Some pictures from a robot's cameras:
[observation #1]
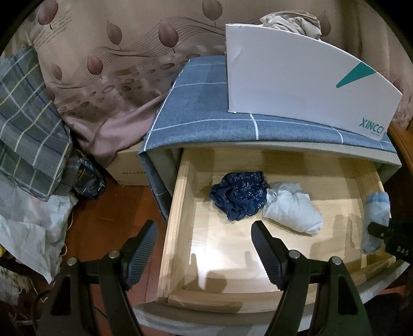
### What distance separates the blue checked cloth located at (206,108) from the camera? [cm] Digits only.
20.2

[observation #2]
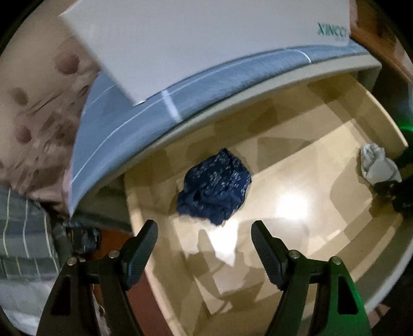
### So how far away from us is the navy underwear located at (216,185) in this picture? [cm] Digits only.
19.0

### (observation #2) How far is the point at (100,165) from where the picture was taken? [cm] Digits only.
10.1

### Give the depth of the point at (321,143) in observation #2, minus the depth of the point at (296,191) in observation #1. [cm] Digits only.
-4.1

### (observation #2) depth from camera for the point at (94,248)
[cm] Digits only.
59.5

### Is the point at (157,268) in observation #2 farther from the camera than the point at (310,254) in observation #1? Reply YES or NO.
NO.

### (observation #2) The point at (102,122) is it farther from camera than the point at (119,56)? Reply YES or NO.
YES.

